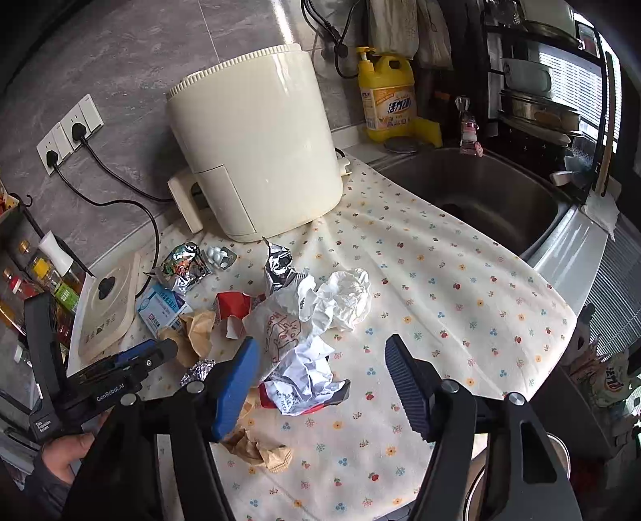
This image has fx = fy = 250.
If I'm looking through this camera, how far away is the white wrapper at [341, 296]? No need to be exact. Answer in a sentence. From where the picture was taken, the white wrapper at [341, 296] is about 24 centimetres away.
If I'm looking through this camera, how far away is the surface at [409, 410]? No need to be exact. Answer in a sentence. From where the picture was taken, the surface at [409, 410] is about 8 centimetres away.
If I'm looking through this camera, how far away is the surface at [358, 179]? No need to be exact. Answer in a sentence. From where the picture was taken, the surface at [358, 179] is about 40 centimetres away.
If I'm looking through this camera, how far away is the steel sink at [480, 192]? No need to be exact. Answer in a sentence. From where the picture was taken, the steel sink at [480, 192] is about 47 centimetres away.
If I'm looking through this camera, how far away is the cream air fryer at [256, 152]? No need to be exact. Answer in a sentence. From where the picture was taken, the cream air fryer at [256, 152] is about 26 centimetres away.
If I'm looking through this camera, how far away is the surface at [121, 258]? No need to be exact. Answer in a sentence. From where the picture was taken, the surface at [121, 258] is about 42 centimetres away.
